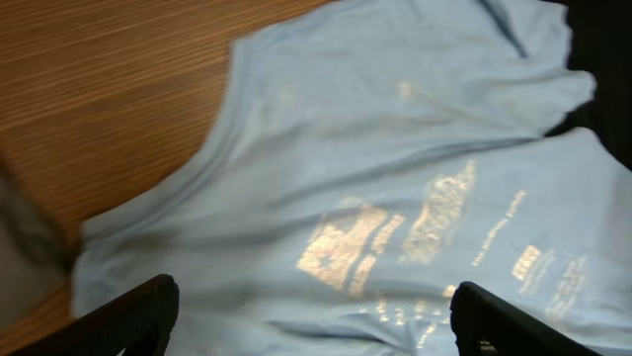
> Determine the axial distance between the fingertips and the fabric at pixel <376, 186>.
a: 9.4 centimetres b: 20.6 centimetres
b: 20.6 centimetres
> How big is the sideways gap from the hand to the fabric at pixel <376, 186>, and which way?
a: right 5.8 centimetres b: left 5.8 centimetres
a: right 5.8 centimetres
